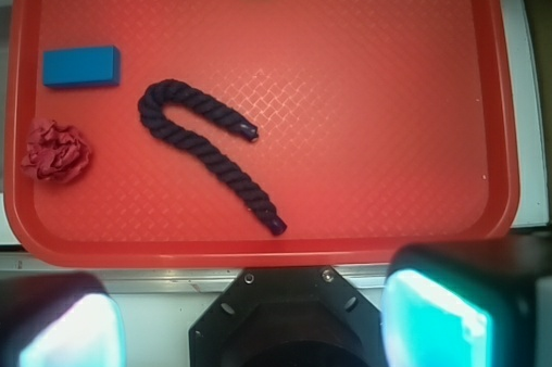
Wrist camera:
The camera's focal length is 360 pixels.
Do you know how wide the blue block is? Around 3.1 cm.
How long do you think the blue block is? Around 6.2 cm.
